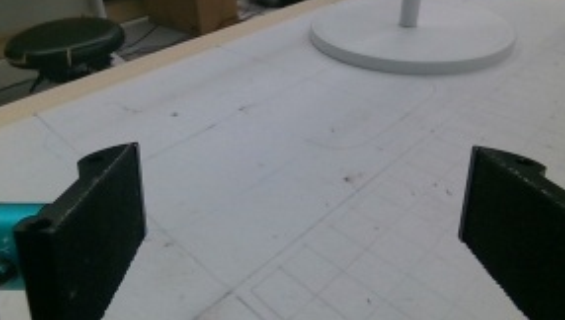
Q1. What distance is there between the spot at 530,2 and the spot at 226,58 in millimetres?
A1. 402

Q2. How far away from the viewer does the spot at 530,2 sit in millimetres?
A2. 554

Q3. How far is the spot at 97,60 to the spot at 228,95 in millimetres?
A3. 918

Q4. Checking: how far is the spot at 378,85 from the spot at 346,261 in millimetres?
A4. 202

Q5. Guess how far the spot at 97,60 is from the lens. Give it in millimetres.
A5. 1137

